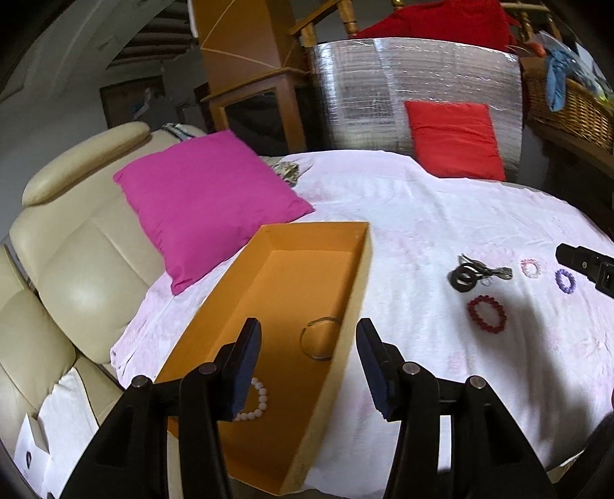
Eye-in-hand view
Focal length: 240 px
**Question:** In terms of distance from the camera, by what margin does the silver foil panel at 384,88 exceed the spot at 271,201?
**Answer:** 0.261 metres

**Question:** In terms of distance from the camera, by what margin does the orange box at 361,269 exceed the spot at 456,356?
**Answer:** 0.074 metres

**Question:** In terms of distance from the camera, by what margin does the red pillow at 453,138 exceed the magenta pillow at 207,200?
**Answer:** 0.240 metres

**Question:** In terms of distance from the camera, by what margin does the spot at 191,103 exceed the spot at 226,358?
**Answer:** 3.369 metres

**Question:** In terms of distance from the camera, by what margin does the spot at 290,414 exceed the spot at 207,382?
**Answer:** 0.151 metres

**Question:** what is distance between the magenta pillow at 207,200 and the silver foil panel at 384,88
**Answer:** 0.912 metres

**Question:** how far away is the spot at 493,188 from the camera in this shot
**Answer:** 0.524 metres

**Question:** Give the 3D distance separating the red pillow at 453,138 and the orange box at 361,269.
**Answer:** 0.820 metres

